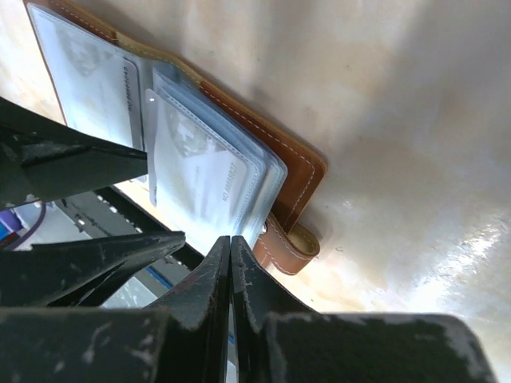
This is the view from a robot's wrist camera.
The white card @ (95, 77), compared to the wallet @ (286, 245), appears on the left side in the image.
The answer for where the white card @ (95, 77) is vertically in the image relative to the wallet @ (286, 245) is up.
